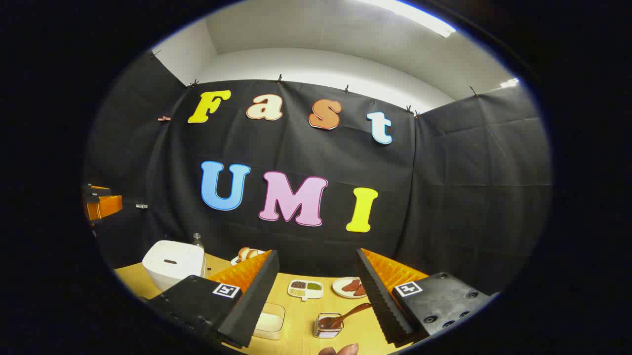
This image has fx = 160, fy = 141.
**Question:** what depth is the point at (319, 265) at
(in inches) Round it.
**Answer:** ~32 inches

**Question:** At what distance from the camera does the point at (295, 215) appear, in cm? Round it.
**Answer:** ~85 centimetres

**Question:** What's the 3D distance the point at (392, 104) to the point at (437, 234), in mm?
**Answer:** ~1143 millimetres

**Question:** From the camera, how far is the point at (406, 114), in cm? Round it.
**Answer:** ~103 centimetres

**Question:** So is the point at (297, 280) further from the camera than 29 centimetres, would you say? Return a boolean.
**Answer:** true

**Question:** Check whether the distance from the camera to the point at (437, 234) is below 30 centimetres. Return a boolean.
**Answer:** false

